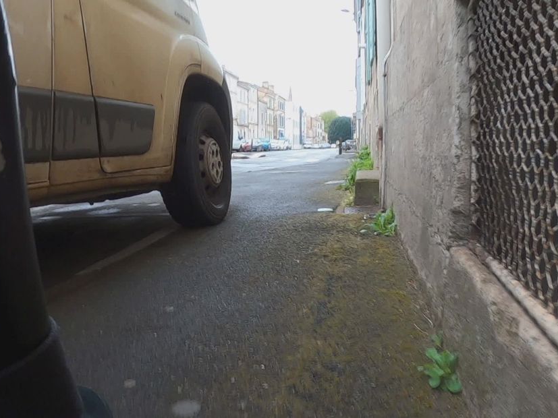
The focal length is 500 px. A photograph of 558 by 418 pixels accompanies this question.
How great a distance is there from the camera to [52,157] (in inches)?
94.7

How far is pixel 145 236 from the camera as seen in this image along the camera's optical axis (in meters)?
4.09

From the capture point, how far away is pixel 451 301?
6.26 feet

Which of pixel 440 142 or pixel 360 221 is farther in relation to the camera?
pixel 360 221

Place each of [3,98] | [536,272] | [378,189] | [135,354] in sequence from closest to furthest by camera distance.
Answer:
[3,98] → [536,272] → [135,354] → [378,189]

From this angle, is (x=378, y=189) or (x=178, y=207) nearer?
(x=178, y=207)

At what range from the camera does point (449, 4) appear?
76.1 inches

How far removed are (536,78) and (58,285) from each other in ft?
8.74

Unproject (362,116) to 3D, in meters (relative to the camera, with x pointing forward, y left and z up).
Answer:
(17.52, -2.97, 3.29)

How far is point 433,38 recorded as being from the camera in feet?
7.39

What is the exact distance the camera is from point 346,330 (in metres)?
2.23

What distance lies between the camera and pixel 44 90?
2297mm

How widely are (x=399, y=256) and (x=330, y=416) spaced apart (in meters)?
1.70

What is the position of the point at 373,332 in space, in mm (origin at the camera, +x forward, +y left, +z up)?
(2212, -423, -552)

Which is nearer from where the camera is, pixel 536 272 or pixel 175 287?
pixel 536 272

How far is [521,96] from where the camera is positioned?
1450 mm

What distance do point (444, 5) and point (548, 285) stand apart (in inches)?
50.0

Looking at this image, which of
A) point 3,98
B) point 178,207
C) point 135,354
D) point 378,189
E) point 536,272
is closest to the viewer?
point 3,98

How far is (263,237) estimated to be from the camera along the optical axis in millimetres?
3880

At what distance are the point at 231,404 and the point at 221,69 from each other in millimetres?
3486

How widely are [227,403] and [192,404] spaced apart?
0.39 ft

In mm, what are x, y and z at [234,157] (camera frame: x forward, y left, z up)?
(27925, 2494, 2897)

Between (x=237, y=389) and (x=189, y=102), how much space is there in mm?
2675
